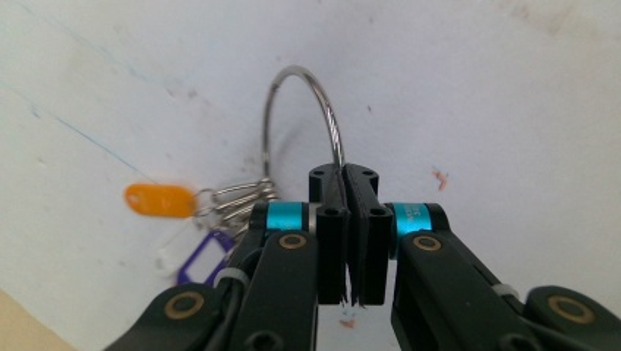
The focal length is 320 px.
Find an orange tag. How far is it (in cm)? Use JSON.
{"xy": [155, 201], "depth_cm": 19.8}
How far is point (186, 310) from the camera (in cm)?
5.4
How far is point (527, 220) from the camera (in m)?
0.17
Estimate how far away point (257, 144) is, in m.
0.19
